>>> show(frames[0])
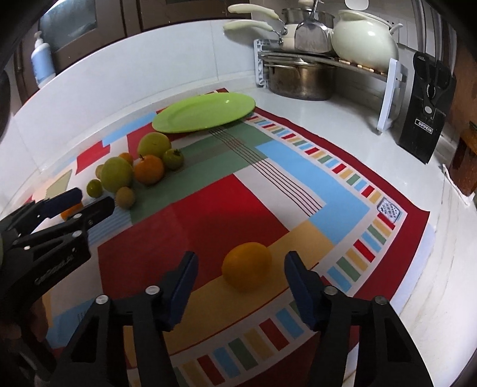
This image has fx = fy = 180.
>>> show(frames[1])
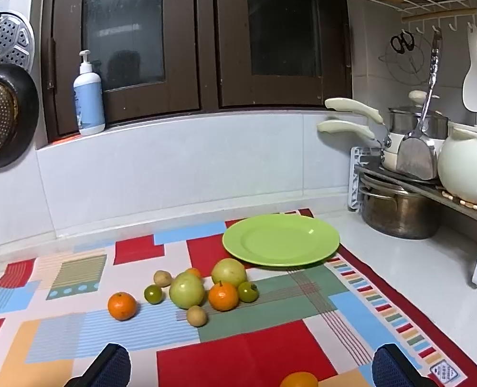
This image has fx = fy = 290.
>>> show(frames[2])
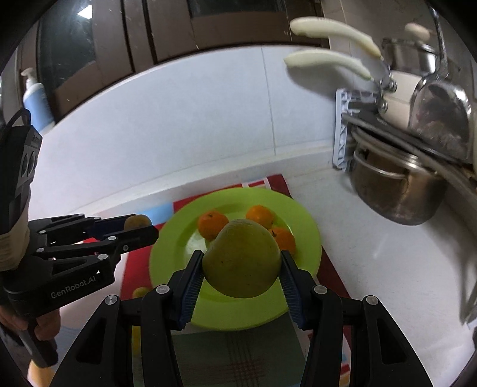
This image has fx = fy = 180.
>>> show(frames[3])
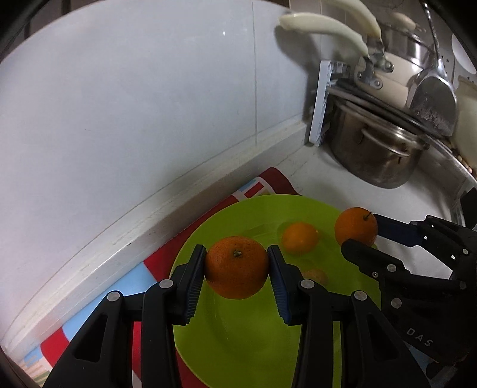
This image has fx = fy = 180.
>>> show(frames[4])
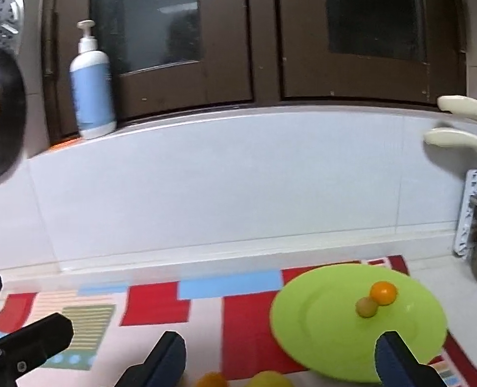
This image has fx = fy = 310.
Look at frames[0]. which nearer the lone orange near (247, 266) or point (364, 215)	The lone orange near (247, 266).
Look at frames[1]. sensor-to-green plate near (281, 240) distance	0.561 meters.
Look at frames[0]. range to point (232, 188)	0.203 meters.
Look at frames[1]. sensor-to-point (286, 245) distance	0.541 meters.
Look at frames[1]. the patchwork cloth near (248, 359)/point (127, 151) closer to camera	The patchwork cloth near (248, 359).
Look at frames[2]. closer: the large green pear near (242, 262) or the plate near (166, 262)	The large green pear.
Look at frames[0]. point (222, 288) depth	0.132 meters.
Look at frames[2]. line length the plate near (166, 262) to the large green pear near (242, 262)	0.168 meters.
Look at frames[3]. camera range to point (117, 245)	0.147 meters.
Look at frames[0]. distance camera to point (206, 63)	0.391 meters.
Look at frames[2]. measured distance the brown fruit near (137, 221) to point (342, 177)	0.350 meters.
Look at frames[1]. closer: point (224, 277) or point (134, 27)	Point (224, 277).
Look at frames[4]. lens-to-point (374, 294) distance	0.351 meters.
